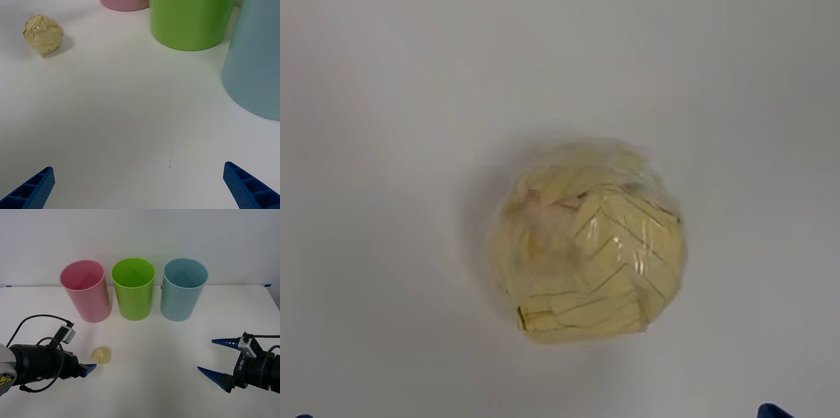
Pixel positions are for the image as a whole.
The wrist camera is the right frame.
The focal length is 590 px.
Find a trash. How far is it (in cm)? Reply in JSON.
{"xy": [586, 258], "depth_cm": 16.6}
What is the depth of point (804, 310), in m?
0.234
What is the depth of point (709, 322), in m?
0.228
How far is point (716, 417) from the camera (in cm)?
22.2
